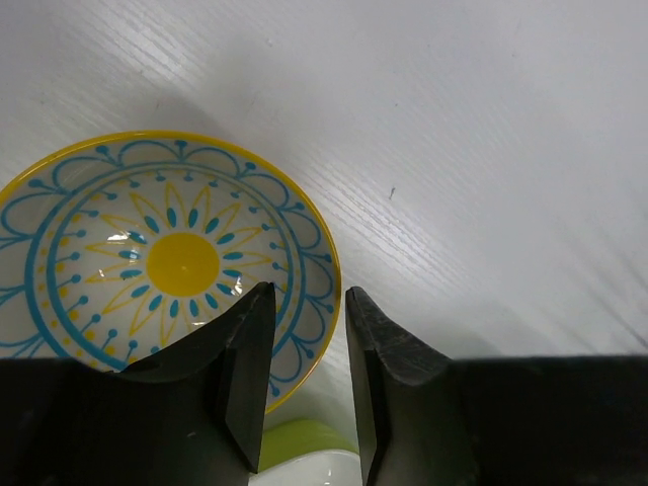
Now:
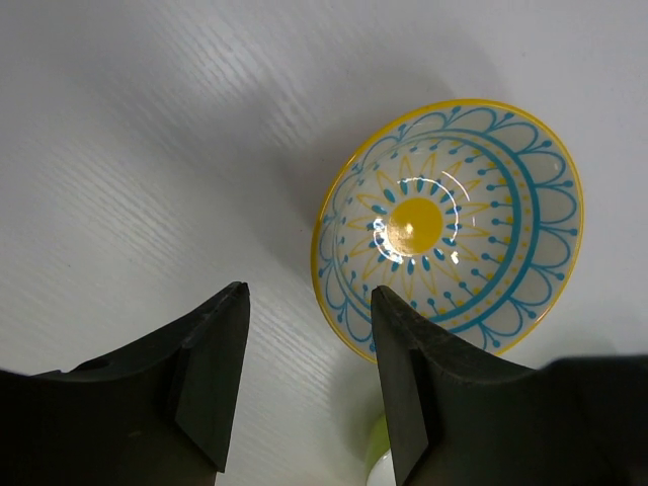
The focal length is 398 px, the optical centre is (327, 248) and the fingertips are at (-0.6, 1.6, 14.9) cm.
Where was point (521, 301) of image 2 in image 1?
[301, 338]
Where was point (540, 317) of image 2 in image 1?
[317, 356]
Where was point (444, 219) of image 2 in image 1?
[222, 263]
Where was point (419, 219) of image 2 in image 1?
[190, 257]
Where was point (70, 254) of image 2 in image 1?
out of view
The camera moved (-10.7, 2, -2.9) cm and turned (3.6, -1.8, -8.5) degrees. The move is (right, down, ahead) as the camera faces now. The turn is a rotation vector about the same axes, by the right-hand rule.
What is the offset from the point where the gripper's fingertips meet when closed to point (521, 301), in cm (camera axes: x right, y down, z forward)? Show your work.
Match in image 1: (301, 338)
Lens distortion: small
With the camera's turn undone = (301, 338) rotated by (-3.6, 1.8, 8.5) degrees = (298, 360)
Disparity in x = 298 − 521 = -223 px
Pixels from centre = 298 − 327 = -29 px
Depth = (focal length × move right − pixels from centre × move ahead) / disparity = (398 × (-10.7) − (-29) × (-2.9)) / (-223) = (-4258.6 − 84.1) / (-223) = -4342.7 / (-223) = 19.5 cm
Right of the camera = (x − centre x) × depth / focal length = (521 − 327) × 19.5 / 398 = 9.5 cm
Down from the camera = (y − centre y) × depth / focal length = (301 − 248) × 19.5 / 398 = 2.6 cm
Offset = (right, down, depth) − fingertips = (9.5, 2.6, 19.5) − (-0.6, 1.6, 14.9) = (10.1, 1.0, 4.6) cm
Between the fingers? no
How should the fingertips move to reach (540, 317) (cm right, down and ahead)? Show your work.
Match in image 1: (317, 356)
Lens distortion: small
With the camera's turn undone = (317, 356) rotated by (-3.6, 1.8, 8.5) degrees = (311, 381)
Disparity in x = 311 − 540 = -229 px
Pixels from centre = 311 − 327 = -16 px
Depth = (focal length × move right − pixels from centre × move ahead) / disparity = (398 × (-10.7) − (-16) × (-2.9)) / (-229) = (-4258.6 − 46.4) / (-229) = -4305 / (-229) = 18.8 cm
Right of the camera = (x − centre x) × depth / focal length = (540 − 327) × 18.8 / 398 = 10.1 cm
Down from the camera = (y − centre y) × depth / focal length = (317 − 248) × 18.8 / 398 = 3.3 cm
Offset = (right, down, depth) − fingertips = (10.1, 3.3, 18.8) − (-0.6, 1.6, 14.9) = (10.7, 1.7, 3.9) cm
Between the fingers? no
